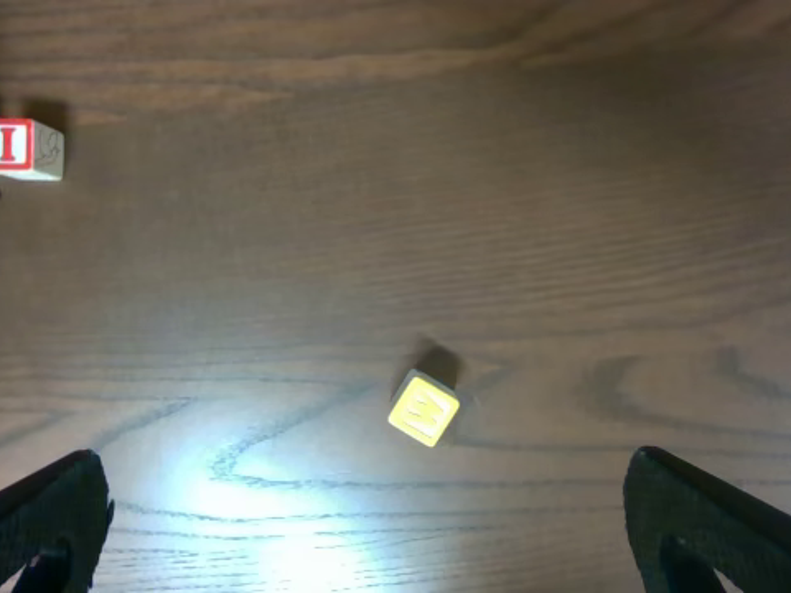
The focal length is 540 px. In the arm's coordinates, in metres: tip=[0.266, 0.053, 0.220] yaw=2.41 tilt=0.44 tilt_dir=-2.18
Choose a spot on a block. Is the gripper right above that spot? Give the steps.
Block: at (25, 142)
Where the gripper would land: (381, 355)
Gap right in the image ≈ -0.204 m
Gap up in the image ≈ 0.123 m
Image right, in the arm's axes = (cos(yaw), sin(yaw)) = (cos(2.41), sin(2.41)) = (-0.744, 0.668)
Image up, in the arm's axes = (-sin(yaw), cos(yaw)) = (-0.668, -0.744)
Move = gap right × image right + gap up × image up = -0.204 × (-0.744, 0.668) + 0.123 × (-0.668, -0.744) = (0.070, -0.228) m
Target = tip + move = (0.266, 0.053) + (0.070, -0.228) = (0.336, -0.175) m
Distance to move = √(0.070² + (-0.228)²) = 0.239 m
Lined up (within 0.02 m)? 0.239 ≥ 0.02, so no
